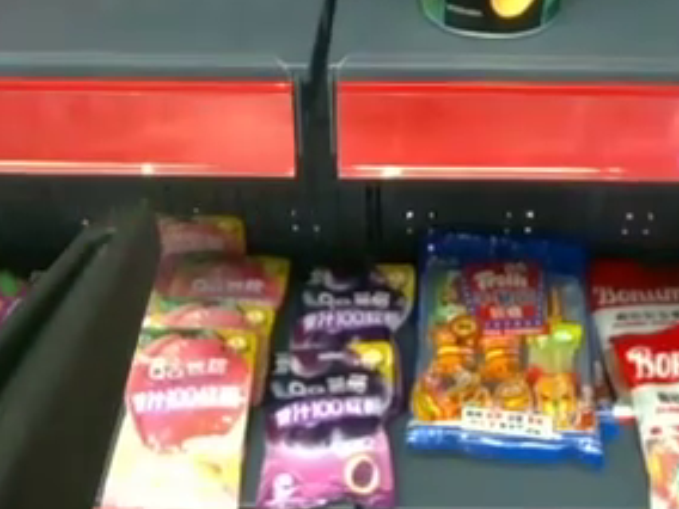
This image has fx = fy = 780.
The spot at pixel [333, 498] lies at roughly 24 in from the camera.
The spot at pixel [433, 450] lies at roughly 25 in from the camera.
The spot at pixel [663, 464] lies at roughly 24 in from the camera.
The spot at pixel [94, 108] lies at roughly 13 in from the camera.
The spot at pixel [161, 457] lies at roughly 25 in from the camera.
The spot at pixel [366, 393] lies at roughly 26 in from the camera.
